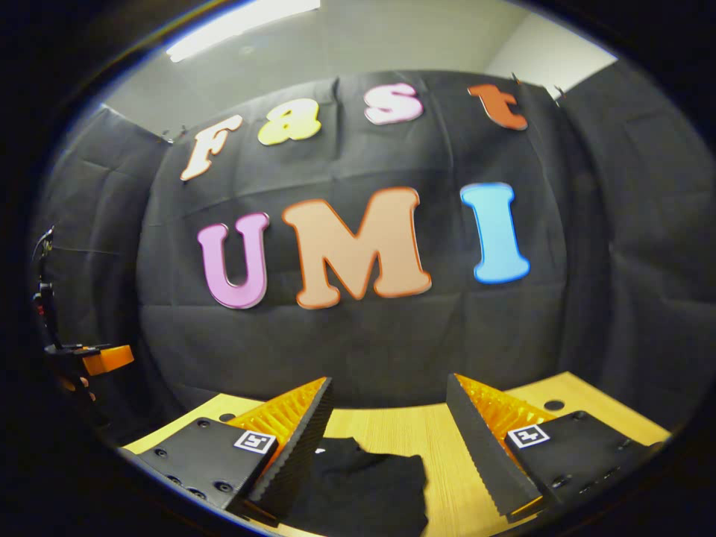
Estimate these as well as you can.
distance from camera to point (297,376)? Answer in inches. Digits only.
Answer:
23.2
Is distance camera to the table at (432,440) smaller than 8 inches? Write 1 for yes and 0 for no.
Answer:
0
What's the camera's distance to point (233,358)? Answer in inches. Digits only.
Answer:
24.5
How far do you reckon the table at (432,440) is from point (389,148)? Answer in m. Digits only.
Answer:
0.804
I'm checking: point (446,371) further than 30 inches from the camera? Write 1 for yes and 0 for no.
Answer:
0
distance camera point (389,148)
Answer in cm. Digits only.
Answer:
60.4
